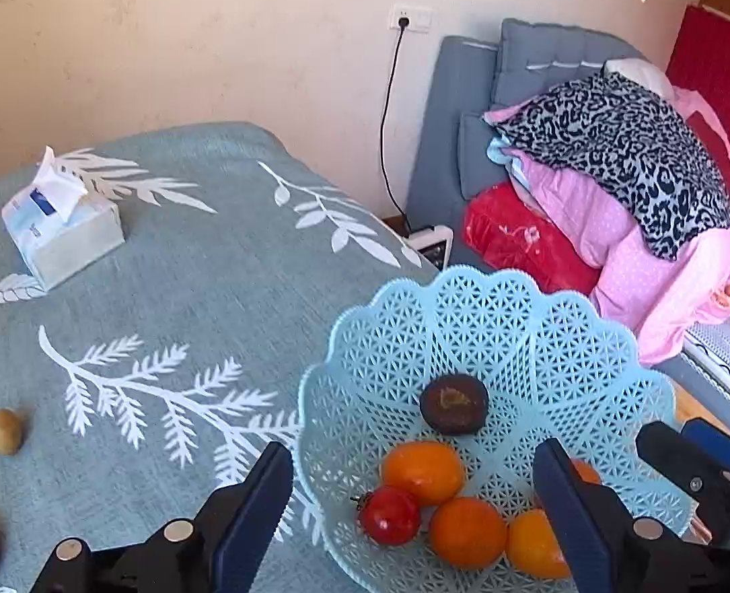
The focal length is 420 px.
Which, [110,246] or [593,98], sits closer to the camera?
[110,246]

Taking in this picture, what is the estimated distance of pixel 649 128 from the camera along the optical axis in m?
1.059

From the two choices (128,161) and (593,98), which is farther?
(593,98)

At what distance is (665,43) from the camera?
2117 millimetres

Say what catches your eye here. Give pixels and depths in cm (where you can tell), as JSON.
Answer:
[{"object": "light blue lattice basket", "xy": [505, 324], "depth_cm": 25.9}, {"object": "dark passion fruit", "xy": [455, 404], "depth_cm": 22.1}, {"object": "tissue box", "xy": [61, 223]}, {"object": "brown kiwi", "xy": [5, 431]}, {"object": "teal leaf-print tablecloth", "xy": [162, 297], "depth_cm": 28.9}]

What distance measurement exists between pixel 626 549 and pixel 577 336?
8.06 inches

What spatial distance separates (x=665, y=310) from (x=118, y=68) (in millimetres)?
1578

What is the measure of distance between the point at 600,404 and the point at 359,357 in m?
0.155

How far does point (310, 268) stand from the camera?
33.0 centimetres

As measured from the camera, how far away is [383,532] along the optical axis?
0.160m

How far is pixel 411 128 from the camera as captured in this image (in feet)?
4.920

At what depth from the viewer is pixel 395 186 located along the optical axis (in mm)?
1638

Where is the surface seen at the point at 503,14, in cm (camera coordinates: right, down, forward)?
(51.7, -117.5, 134.3)

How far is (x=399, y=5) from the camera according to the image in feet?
3.708

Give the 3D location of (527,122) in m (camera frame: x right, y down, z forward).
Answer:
(0.546, -0.621, 1.280)

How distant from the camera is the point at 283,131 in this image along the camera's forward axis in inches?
47.97

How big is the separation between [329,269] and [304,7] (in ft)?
3.486

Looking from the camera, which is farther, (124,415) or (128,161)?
(128,161)
